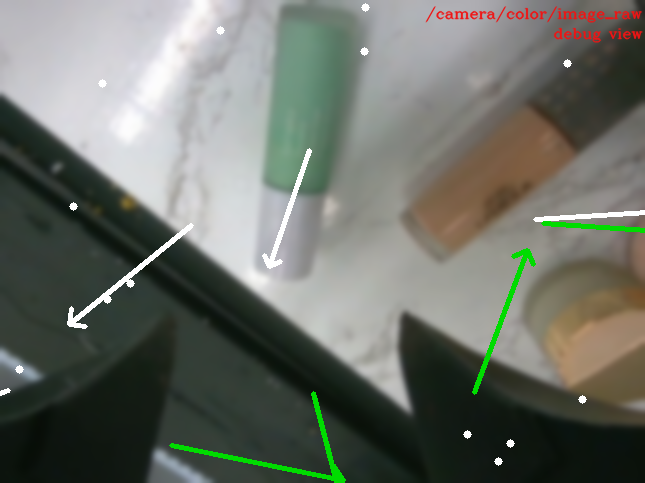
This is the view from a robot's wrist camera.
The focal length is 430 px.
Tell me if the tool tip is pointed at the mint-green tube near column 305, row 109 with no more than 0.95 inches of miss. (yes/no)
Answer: No
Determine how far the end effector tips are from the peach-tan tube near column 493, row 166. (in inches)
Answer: 4.4
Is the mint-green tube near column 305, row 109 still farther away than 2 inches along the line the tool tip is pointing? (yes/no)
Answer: Yes
